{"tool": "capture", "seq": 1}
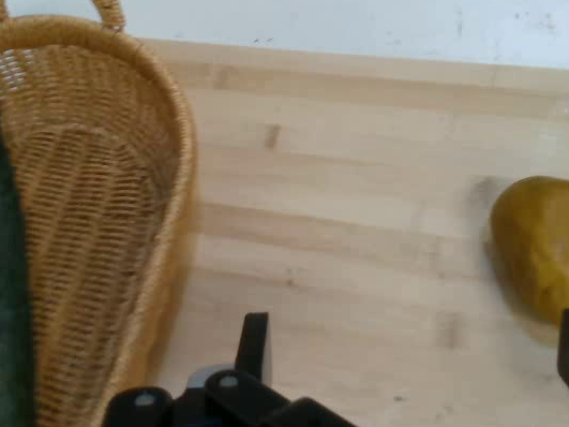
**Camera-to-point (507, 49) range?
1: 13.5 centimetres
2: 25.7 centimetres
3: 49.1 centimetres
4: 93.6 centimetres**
3

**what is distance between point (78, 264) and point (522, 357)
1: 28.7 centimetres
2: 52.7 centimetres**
1

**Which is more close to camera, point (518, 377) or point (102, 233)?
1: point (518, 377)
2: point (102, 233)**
1

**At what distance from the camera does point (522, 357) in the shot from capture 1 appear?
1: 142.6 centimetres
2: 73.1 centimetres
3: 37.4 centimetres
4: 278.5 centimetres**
3

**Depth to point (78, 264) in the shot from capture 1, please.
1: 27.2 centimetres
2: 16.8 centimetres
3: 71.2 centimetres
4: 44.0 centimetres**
4

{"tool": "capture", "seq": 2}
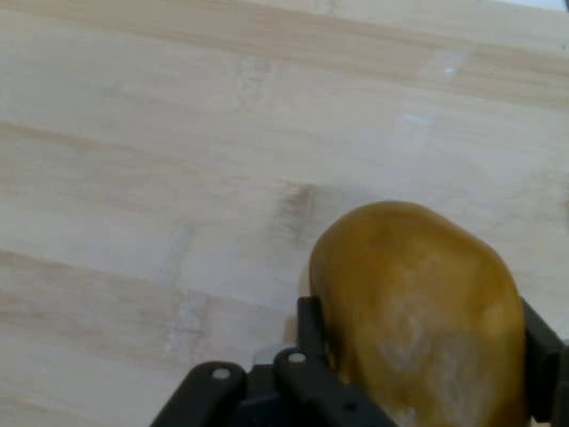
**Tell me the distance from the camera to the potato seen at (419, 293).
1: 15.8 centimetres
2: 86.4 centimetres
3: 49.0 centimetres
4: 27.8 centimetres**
1

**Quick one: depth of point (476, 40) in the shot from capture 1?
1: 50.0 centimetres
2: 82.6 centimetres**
1

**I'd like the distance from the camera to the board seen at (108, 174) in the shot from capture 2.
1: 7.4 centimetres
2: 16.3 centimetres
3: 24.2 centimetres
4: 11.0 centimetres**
3

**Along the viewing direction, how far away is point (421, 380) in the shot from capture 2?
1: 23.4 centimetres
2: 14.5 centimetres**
2

